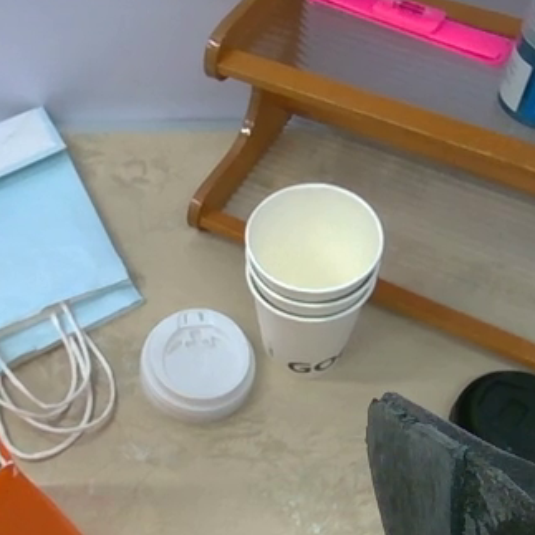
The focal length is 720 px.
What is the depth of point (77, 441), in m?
0.564
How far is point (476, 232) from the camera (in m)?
0.618
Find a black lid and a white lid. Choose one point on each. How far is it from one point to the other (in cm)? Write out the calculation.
Black lid: pixel (512, 409), depth ≈ 50.8 cm
White lid: pixel (196, 356), depth ≈ 55.7 cm
Offset in the image plane ≈ 22.6 cm
Depth offset = 55.7 - 50.8 = 4.9 cm
Straight-line distance = √(offset in the image plane² + depth offset²) = √(22.6² + 4.9²) = 23.1 cm
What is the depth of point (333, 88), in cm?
50.4
